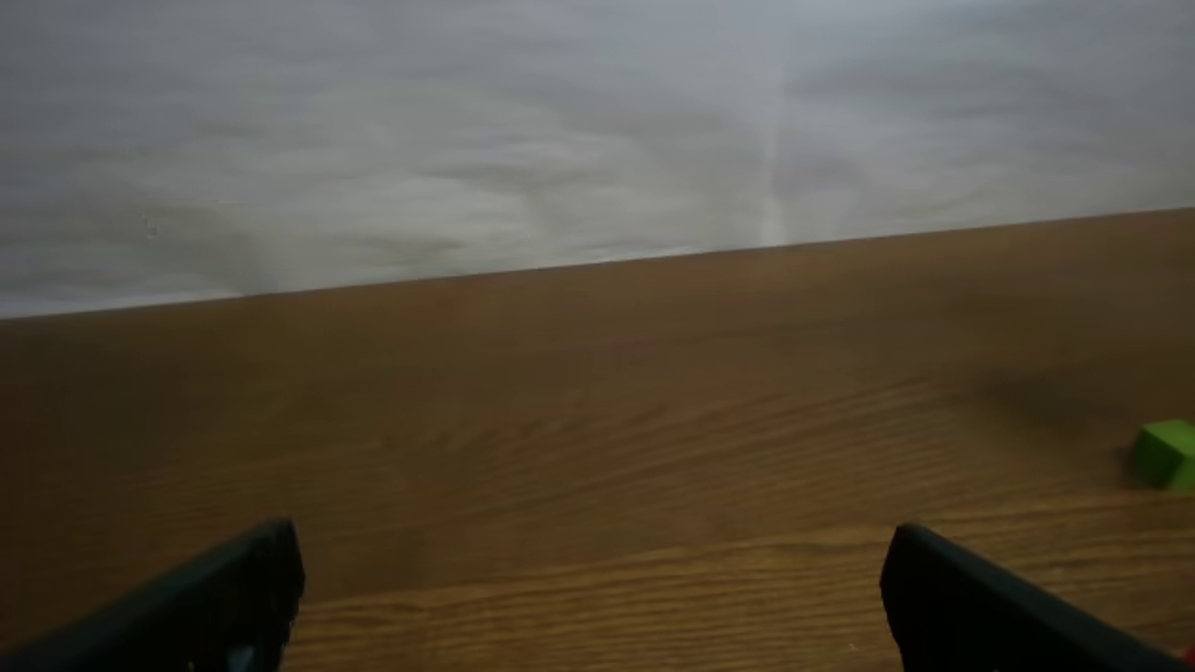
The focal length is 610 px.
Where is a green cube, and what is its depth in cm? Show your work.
Position in the image: (1166, 450)
Edges: (1162, 422), (1162, 490)
Span in the image = 490 − 422 = 68 px
Real span ≈ 3.7 cm
Depth = focal length × real span / span in the image = 610 × 3.7 / 68 = 33.2 cm
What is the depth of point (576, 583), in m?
0.296
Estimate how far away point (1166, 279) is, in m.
0.534
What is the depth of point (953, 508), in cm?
32.2
